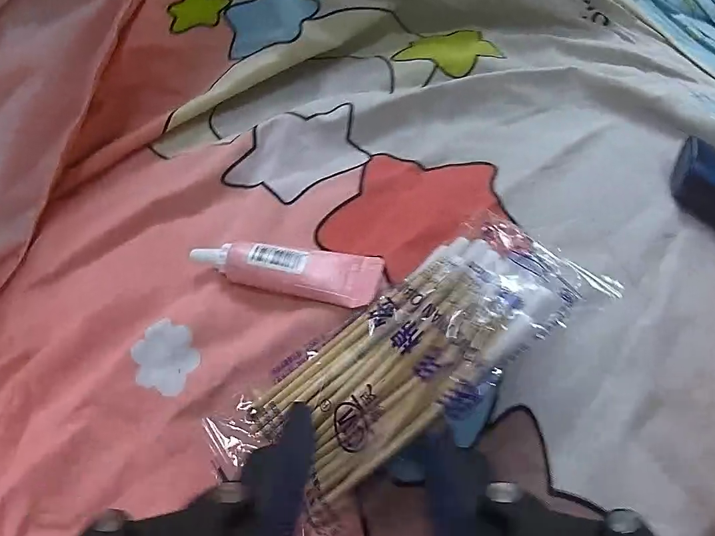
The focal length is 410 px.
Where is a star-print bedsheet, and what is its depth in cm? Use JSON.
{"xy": [47, 423], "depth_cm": 12.8}
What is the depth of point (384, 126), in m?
0.183
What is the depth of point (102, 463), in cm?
12.2
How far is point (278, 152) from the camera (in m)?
0.180
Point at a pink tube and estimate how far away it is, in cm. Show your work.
Location: (300, 270)
Opposite edges: (283, 294), (289, 247)
Size in the image = sqrt((289 - 283)^2 + (294 - 247)^2) = 47 px
Actual size ≈ 1.8 cm
Distance = focal length * actual size / size in the image = 410 * 1.8 / 47 = 15.7 cm
